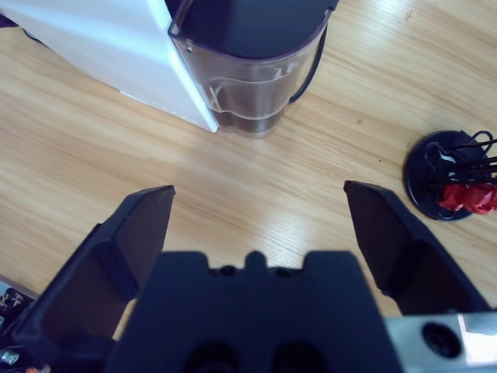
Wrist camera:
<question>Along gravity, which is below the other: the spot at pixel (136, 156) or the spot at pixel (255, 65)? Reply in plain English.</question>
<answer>Of the spot at pixel (136, 156) and the spot at pixel (255, 65), the spot at pixel (136, 156) is lower.</answer>
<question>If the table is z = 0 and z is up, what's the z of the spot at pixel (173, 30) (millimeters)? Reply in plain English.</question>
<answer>Measured up from the table, the spot at pixel (173, 30) is at 169 millimetres.</answer>
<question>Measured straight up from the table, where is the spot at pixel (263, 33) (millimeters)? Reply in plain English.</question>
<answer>Measured up from the table, the spot at pixel (263, 33) is at 169 millimetres.</answer>
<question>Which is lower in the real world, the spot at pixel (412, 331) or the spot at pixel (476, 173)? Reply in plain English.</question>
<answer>The one that's lower is the spot at pixel (476, 173).</answer>
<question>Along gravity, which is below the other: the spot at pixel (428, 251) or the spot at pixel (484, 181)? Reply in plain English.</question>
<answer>Of the spot at pixel (428, 251) and the spot at pixel (484, 181), the spot at pixel (484, 181) is lower.</answer>
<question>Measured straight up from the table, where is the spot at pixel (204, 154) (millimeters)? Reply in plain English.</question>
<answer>Measured up from the table, the spot at pixel (204, 154) is at 0 millimetres.</answer>
